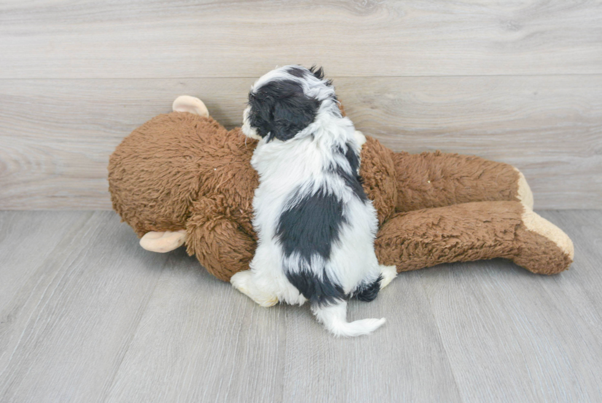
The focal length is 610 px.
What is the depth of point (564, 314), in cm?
67.9
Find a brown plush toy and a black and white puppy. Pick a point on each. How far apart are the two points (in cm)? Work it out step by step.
Brown plush toy: at (403, 192), depth ≈ 74.9 cm
Black and white puppy: at (310, 202), depth ≈ 64.1 cm
Offset in the image plane ≈ 11.6 cm
Depth offset = 74.9 - 64.1 = 10.8 cm
Distance = √(offset in the image plane² + depth offset²) = √(11.6² + 10.8²) = 15.8 cm
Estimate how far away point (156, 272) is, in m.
0.751
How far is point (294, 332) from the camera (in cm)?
66.1
